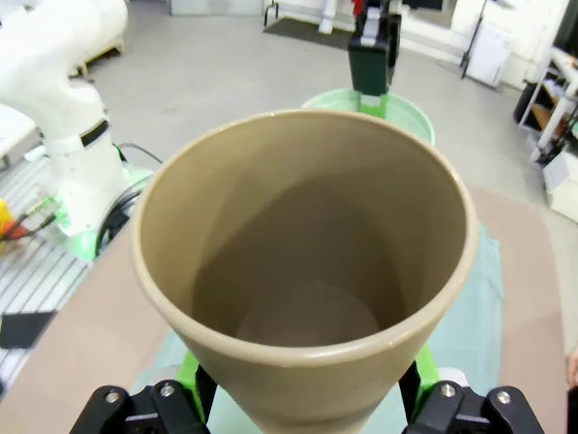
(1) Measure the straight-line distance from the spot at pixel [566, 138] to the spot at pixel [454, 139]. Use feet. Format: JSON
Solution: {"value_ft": 2.6}
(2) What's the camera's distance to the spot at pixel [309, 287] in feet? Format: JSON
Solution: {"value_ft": 0.5}
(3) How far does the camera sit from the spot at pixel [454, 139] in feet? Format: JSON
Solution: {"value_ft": 7.6}
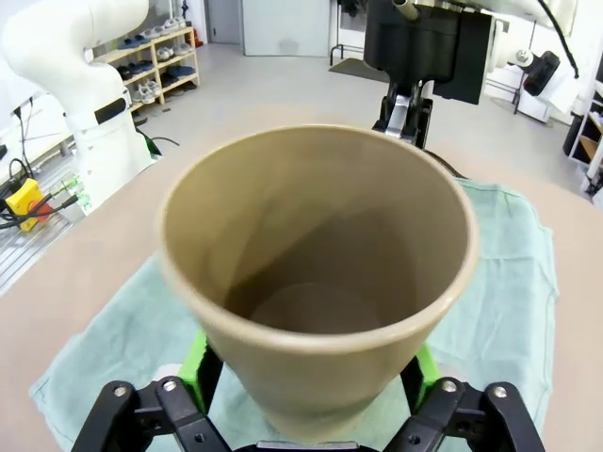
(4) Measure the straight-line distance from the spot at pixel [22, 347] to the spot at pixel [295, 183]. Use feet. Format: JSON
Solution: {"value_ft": 0.9}
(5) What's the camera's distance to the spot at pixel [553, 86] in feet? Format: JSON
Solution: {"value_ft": 0.6}
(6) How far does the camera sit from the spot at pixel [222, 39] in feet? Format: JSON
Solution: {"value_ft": 13.8}
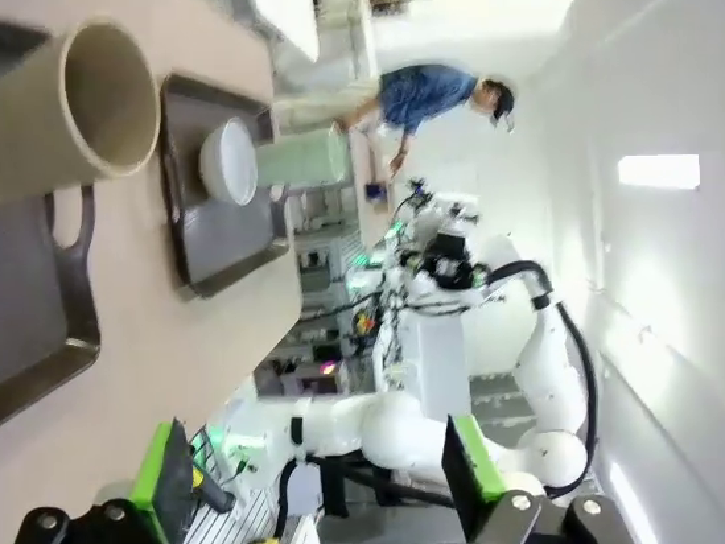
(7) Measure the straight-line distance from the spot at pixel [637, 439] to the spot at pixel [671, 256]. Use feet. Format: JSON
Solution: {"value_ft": 4.8}
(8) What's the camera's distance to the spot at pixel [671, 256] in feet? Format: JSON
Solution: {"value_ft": 8.5}
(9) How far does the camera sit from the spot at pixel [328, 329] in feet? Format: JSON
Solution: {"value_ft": 8.3}
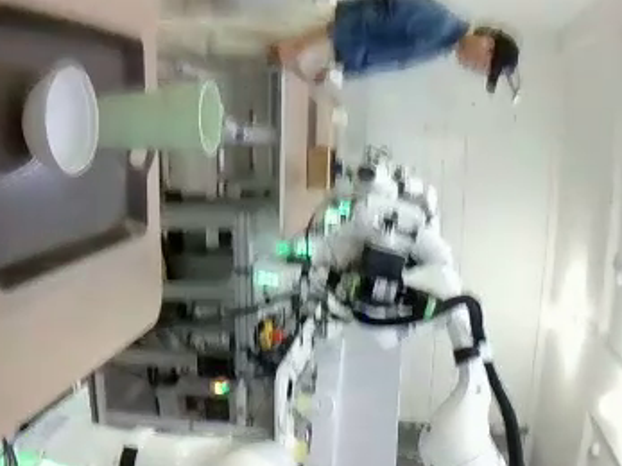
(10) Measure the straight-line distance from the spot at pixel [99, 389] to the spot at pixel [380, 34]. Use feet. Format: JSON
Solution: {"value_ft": 6.3}
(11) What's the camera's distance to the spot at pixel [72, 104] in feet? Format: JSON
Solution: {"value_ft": 2.3}
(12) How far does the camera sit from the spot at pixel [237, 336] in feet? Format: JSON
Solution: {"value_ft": 8.1}
